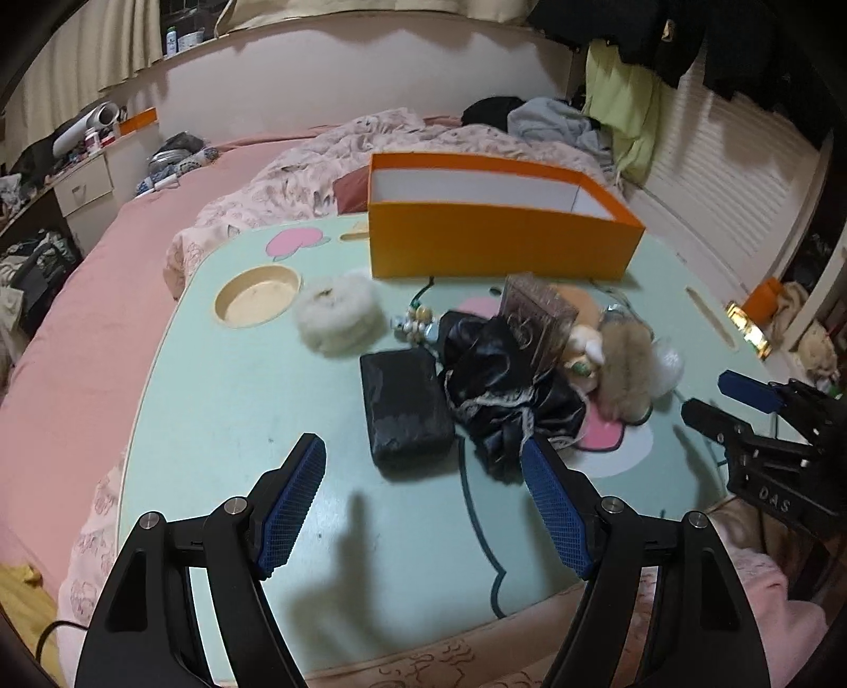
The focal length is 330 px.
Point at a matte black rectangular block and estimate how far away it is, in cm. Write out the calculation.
Pixel: (405, 410)
Opposite edges: (365, 415), (446, 403)
Span in pixels = sqrt((446 - 365)**2 + (415 - 403)**2) = 82 px
Actual span ~ 3.7 cm
Depth = focal length * actual span / span in pixels = 330 * 3.7 / 82 = 14.9 cm
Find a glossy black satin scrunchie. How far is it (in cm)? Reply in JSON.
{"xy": [503, 392], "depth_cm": 14.5}
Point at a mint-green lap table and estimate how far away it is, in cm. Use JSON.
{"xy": [239, 413], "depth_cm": 16.9}
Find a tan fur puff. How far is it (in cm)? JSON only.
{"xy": [625, 376], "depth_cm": 16.0}
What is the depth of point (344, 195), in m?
0.430
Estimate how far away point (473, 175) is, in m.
0.299
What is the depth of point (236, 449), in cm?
15.5
